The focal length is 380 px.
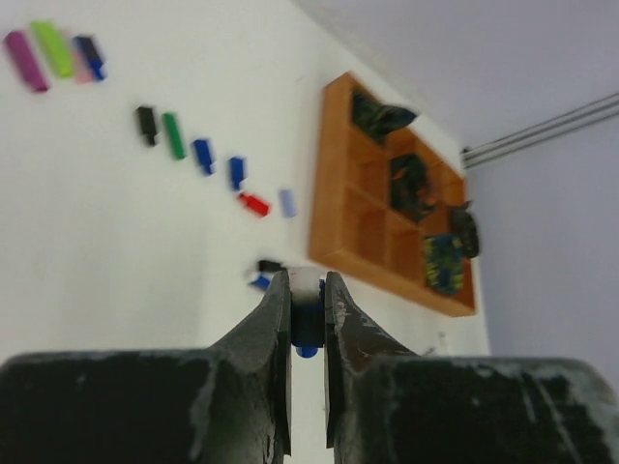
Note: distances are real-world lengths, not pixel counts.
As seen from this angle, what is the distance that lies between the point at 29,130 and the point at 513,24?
639mm

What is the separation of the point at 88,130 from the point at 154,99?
2.78 inches

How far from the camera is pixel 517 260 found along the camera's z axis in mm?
796

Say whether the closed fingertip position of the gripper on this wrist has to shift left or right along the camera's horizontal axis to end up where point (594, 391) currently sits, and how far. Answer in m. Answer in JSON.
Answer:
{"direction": "right", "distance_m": 0.026}

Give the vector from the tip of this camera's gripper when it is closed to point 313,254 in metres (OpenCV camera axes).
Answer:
(0.001, 0.007, 0.274)

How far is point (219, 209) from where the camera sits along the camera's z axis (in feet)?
1.184

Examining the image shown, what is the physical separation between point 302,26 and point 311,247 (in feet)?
1.073

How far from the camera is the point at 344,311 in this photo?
10.0 cm

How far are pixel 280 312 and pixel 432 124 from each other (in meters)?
0.782

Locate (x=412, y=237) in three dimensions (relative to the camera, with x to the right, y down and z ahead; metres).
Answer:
(0.140, 0.009, 0.543)

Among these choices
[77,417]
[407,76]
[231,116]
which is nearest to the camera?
[77,417]

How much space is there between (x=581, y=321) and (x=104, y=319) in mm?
780

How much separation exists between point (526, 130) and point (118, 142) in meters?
0.827

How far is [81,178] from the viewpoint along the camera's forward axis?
279 mm

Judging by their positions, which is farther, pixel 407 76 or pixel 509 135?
pixel 509 135

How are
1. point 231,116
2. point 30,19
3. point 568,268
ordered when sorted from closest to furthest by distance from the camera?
point 30,19
point 231,116
point 568,268

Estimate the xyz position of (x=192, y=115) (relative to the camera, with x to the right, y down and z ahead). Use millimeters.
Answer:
(-119, -113, 365)

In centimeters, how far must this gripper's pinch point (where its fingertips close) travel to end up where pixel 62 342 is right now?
19.9

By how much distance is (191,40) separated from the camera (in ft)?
1.259

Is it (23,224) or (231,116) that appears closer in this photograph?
(23,224)

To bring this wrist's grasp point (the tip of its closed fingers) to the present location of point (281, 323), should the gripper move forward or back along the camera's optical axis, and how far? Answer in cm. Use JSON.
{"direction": "back", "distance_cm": 5.6}

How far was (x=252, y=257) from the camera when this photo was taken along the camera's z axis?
376 mm

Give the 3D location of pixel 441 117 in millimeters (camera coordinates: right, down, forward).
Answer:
(267, -241, 796)

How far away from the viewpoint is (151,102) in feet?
1.100

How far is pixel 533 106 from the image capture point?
0.758 m

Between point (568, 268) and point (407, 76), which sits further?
point (568, 268)

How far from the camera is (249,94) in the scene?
0.426 meters
